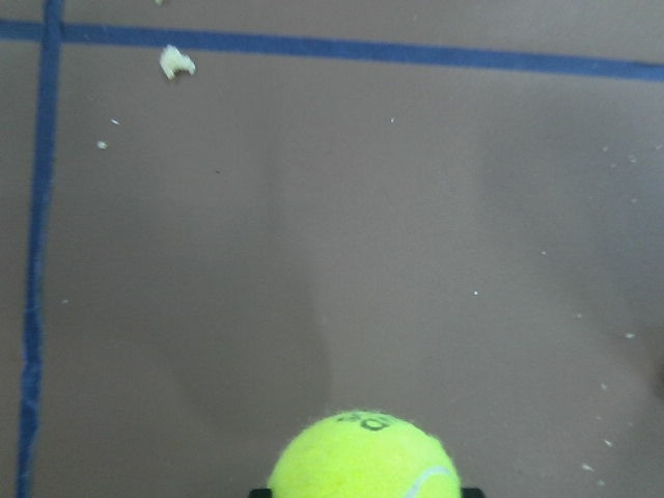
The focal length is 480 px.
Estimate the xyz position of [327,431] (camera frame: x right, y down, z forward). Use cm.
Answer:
(-0.2, 6.0, 16.0)

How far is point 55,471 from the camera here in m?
0.238

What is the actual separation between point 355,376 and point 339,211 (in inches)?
3.34

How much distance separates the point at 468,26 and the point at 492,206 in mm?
96

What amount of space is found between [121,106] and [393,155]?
141 mm

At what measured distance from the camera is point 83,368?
0.240 meters

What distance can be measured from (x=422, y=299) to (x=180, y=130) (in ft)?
0.497

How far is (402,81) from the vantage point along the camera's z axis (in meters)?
0.251

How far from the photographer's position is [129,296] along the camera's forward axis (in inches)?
9.52

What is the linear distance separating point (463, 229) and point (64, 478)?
23.7 centimetres

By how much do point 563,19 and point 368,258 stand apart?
0.165m

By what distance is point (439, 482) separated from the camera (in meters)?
0.147

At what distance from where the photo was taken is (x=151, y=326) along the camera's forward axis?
0.794 ft

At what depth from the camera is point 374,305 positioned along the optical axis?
24.8 cm

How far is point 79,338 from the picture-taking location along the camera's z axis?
240mm

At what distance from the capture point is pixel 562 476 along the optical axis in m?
0.251

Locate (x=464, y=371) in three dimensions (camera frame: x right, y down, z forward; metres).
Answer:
(0.068, 0.063, 0.249)

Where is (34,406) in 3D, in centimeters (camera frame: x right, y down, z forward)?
(-14.7, 7.7, 23.8)
